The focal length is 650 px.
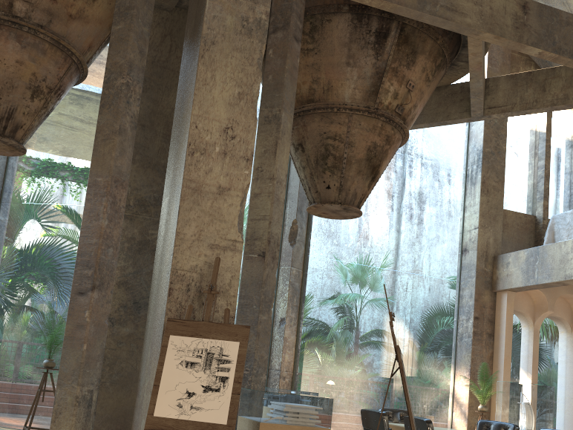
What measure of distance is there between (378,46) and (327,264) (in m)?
44.8

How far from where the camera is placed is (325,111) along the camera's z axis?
9.15m

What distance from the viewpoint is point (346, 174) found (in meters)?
9.29

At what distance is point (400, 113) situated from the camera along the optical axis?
9.39 meters

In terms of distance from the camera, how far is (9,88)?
7842mm

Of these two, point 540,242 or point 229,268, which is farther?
point 540,242

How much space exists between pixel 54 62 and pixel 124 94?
4.76 ft

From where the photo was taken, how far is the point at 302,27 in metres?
8.47

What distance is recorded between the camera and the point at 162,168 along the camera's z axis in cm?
942

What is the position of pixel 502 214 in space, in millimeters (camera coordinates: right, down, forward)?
(4373, 0, 13439)

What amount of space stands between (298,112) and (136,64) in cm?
266

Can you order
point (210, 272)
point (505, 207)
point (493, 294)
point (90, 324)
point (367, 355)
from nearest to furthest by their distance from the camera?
point (210, 272)
point (90, 324)
point (493, 294)
point (367, 355)
point (505, 207)

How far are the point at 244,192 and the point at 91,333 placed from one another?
2266mm

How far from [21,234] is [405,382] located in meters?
53.2

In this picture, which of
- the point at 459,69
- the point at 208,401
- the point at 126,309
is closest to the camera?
the point at 208,401

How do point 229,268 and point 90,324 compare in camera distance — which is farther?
point 90,324

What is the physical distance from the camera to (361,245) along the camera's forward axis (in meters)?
53.7

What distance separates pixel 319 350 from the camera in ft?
166

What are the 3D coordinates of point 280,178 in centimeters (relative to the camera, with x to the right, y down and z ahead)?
(-7, -42, 782)

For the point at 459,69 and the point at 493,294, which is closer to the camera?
the point at 459,69

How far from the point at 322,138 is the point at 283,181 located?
5.23 feet

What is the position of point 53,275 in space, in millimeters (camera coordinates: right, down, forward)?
(-13698, 3576, 37845)

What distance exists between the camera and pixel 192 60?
6438 mm
